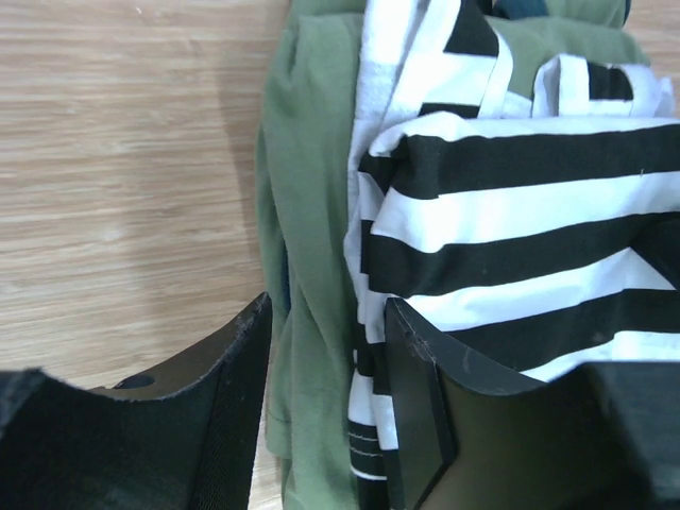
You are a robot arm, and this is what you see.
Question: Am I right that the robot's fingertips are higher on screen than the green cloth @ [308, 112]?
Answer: Nope.

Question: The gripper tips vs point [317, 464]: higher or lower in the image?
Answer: Higher.

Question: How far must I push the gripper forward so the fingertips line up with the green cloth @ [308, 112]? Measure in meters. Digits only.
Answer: 0.053

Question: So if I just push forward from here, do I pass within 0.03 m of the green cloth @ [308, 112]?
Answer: Nope.

